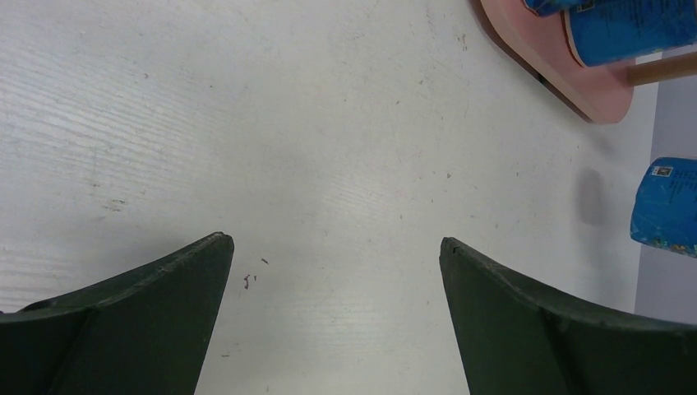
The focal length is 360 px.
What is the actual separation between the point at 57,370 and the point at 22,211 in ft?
0.442

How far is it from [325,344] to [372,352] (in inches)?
1.85

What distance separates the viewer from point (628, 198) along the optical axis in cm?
60.3

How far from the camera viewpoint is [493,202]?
367mm

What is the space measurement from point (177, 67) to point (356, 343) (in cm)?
21.8

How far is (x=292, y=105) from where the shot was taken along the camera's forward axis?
0.231 meters

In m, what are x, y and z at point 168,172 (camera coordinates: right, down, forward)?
(-0.096, -0.016, 0.190)

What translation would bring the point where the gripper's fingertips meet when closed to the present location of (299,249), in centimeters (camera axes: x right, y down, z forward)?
(-2.6, 1.5, 8.7)

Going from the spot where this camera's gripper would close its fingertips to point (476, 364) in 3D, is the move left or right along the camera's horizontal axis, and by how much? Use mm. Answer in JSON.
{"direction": "right", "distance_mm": 45}

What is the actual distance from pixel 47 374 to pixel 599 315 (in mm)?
103

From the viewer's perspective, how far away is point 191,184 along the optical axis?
196 mm

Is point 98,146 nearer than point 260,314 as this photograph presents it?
Yes

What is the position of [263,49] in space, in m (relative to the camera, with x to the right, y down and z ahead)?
(-0.051, -0.094, 0.219)

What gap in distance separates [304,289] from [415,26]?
0.747 feet

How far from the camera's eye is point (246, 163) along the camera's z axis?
0.215m

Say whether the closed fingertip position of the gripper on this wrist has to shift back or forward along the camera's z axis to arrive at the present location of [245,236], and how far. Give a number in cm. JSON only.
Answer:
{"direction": "forward", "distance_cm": 6.6}

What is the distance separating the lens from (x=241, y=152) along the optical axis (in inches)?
8.36

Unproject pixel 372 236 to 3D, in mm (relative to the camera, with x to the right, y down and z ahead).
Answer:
(20, 26, 273)

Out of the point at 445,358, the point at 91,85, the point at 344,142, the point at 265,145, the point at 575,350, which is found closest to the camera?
the point at 575,350

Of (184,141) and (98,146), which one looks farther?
(184,141)

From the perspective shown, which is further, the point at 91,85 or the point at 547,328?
the point at 91,85

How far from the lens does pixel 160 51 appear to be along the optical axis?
0.186m

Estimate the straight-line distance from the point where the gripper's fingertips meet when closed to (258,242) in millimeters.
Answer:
87

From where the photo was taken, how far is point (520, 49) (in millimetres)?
353

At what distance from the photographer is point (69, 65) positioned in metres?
0.164

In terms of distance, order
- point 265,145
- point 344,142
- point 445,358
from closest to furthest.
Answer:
point 265,145, point 344,142, point 445,358

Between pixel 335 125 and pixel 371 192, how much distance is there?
0.057 meters
